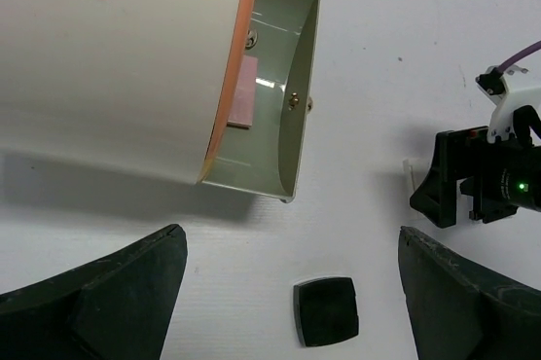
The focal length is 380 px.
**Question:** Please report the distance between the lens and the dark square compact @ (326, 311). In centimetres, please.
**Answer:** 39.9

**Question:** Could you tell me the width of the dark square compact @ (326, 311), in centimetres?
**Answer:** 6.9

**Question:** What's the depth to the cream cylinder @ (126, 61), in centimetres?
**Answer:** 16.9

